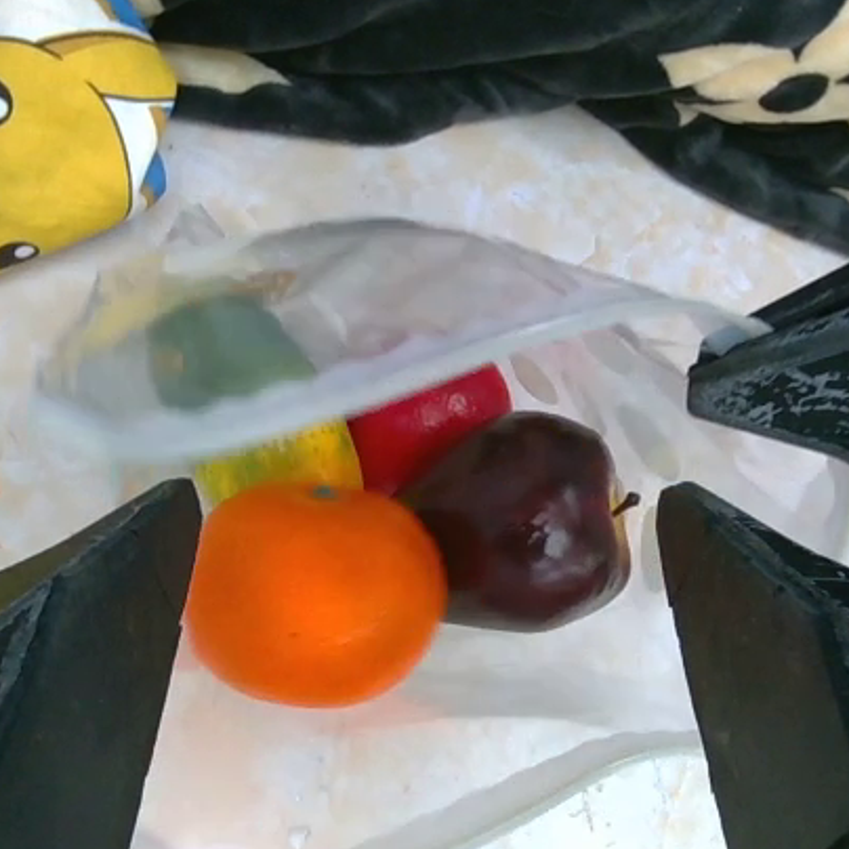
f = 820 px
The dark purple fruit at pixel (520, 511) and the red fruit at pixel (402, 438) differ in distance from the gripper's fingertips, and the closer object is the dark purple fruit.
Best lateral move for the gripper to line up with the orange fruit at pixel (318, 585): left.
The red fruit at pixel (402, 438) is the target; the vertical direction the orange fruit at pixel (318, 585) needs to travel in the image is up.
